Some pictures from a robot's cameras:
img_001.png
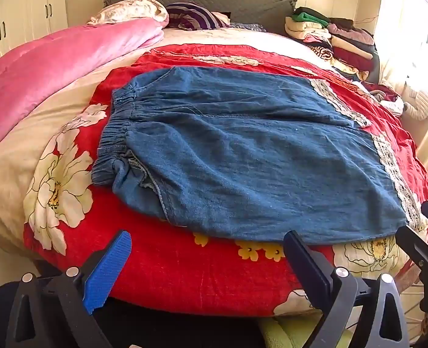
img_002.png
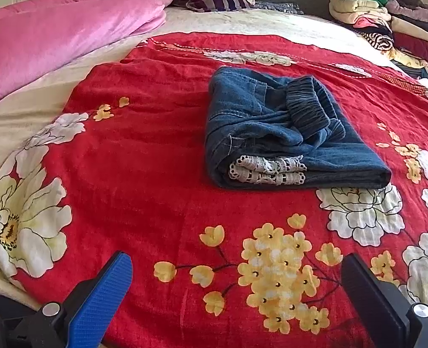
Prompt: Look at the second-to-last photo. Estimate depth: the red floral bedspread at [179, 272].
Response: 14.9 centimetres

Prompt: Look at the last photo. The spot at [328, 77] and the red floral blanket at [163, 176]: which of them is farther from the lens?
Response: the spot at [328, 77]

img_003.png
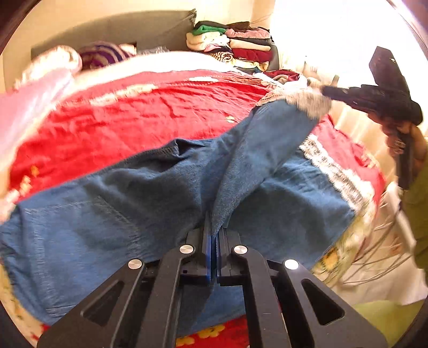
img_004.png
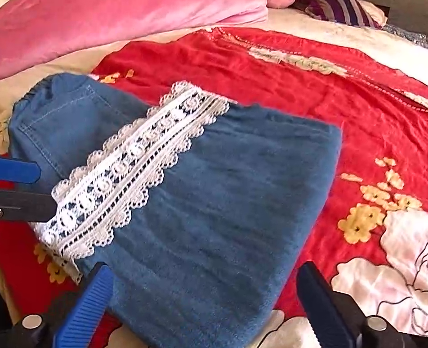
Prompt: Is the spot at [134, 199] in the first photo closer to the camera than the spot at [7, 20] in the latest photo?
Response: yes

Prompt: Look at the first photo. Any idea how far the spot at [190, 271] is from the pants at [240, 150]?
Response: 13.7 centimetres

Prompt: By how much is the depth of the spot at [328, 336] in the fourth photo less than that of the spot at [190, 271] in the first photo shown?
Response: 7.4 centimetres

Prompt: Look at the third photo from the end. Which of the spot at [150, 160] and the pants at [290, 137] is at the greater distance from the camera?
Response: the spot at [150, 160]

